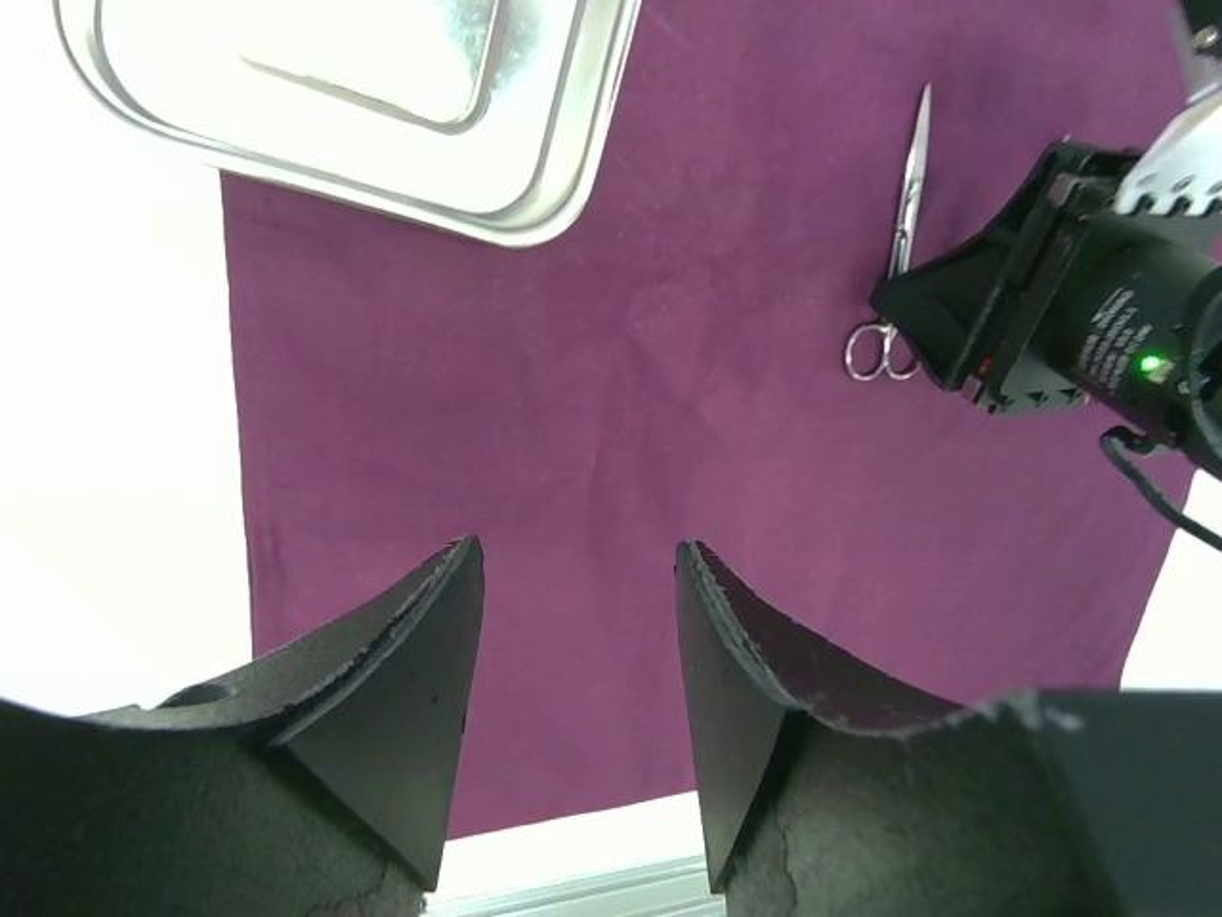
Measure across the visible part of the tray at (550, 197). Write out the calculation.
True size ≈ 15.4 cm
Edges: (130, 124), (608, 124)
Size in pixels = 608 - 130 = 478 px
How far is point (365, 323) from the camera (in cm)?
28.3
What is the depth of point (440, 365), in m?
0.30
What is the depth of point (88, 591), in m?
0.28
